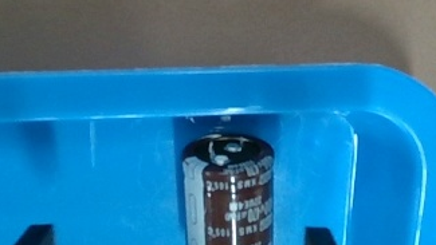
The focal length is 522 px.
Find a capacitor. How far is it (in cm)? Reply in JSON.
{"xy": [233, 212], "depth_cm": 16.0}
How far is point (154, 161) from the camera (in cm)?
18.4
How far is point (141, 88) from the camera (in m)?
0.143
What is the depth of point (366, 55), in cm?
18.1
